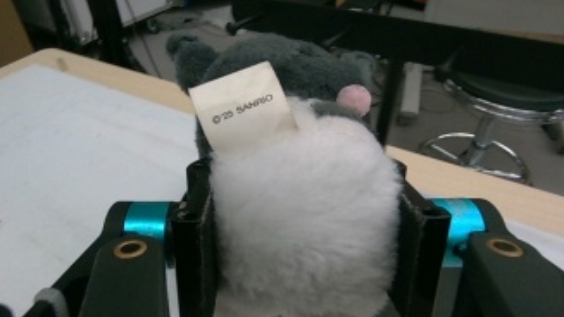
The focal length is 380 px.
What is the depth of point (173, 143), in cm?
46.0
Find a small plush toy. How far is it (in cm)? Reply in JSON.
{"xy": [306, 183], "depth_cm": 8.2}
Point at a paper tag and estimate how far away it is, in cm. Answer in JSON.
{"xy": [242, 105], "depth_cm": 8.9}
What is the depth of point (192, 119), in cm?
49.9
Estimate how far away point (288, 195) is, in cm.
8.2
